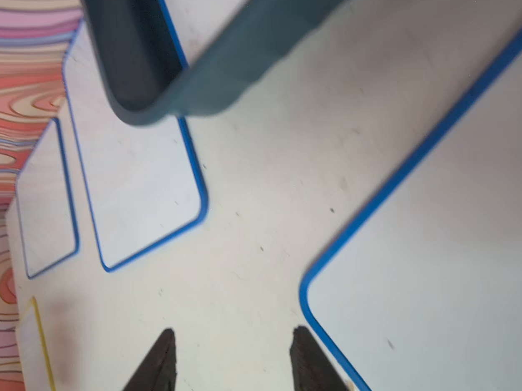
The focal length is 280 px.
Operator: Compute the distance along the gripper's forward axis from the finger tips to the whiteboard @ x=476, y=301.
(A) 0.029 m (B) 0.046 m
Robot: (A) 0.029 m
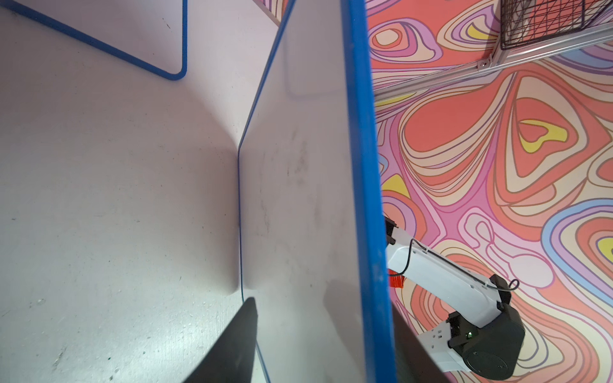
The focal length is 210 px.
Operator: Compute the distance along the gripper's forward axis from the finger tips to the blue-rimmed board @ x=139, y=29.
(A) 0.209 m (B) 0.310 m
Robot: (A) 0.209 m
